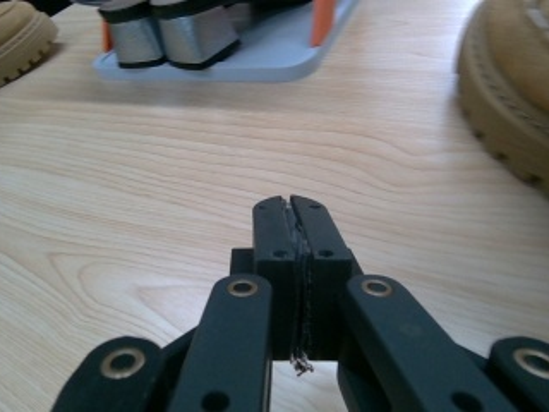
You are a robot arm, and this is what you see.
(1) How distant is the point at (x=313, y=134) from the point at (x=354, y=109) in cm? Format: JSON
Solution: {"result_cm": 3.4}
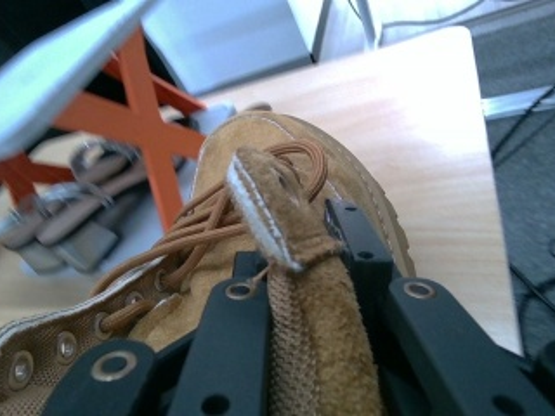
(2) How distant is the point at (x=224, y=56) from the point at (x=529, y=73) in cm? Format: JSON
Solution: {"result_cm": 130.6}
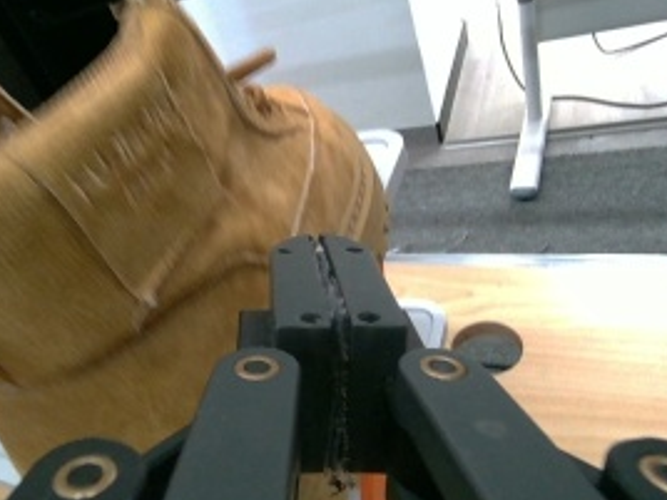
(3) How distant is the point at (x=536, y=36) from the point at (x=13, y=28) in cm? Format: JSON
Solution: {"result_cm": 135.3}
